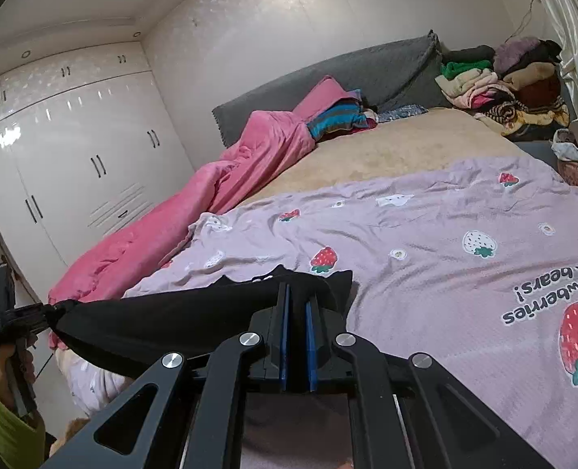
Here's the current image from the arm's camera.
Q: In terms of distance to the camera, which is greater: the surface at 303,118 or the surface at 217,113?
A: the surface at 217,113
Q: Let me check the distance from the surface at 120,184 to the surface at 289,79. No need to be exact. Spell it out.
A: one hundred eighty-nine centimetres
Q: Determine whether the surface at 352,200 or the surface at 289,79 is closer to the camera.
A: the surface at 352,200
Q: Compute the depth of the surface at 149,155 in camera coordinates. No need to be exact. Spell it out.
A: two hundred thirty-six centimetres
Q: From the camera, how far is the surface at 120,184? No need to be exact. Spell it out.
A: two hundred one centimetres
Q: How far are the surface at 478,95 and the surface at 149,155 from each other? No need to be exact. Spell it out.
A: three hundred one centimetres
Q: Based on this photo, what's the distance between the surface at 352,200 and the surface at 303,118? No need to be exact. Spell it out.
A: one hundred twenty-six centimetres
Q: Depth reading at the surface at 478,95? No need to be exact. Spell it out.
A: ninety-six centimetres
